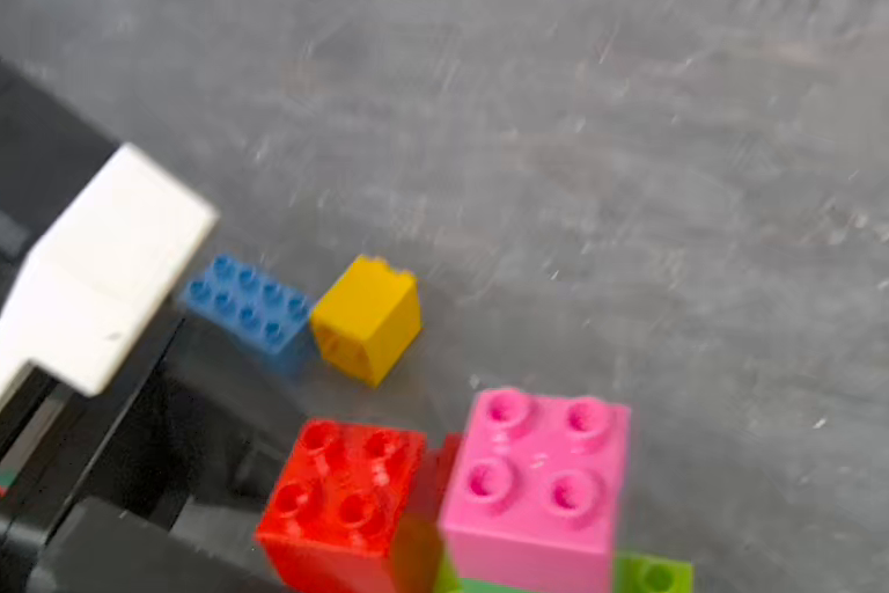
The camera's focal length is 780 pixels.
(1) Shove the pink brick located at x=539, y=492 away from the red brick located at x=344, y=518: does it go right or left in this picture?
Solution: Right.
(2) If a divider were set up midway between the pink brick located at x=539, y=492 and the red brick located at x=344, y=518, which compartment would the pink brick located at x=539, y=492 end up in, from the camera's view: left or right?
Solution: Right.
(3) In a re-render with exponential distance fog, which would show weaker contrast, the red brick located at x=344, y=518 or the blue brick located at x=251, y=307?
Solution: The blue brick.
(4) Going from the bottom of the image toward the top, which do you get to later: the yellow brick located at x=365, y=317 or the red brick located at x=344, y=518?
Solution: The yellow brick.
(5) To touch the pink brick located at x=539, y=492, would the camera have to travel farther than the yellow brick located at x=365, y=317 is from it?
Solution: No.
(6) Advising a photographer using on-camera flash on two matching objects: which risks being underexposed, the red brick located at x=344, y=518 or the blue brick located at x=251, y=307?
Solution: The blue brick.
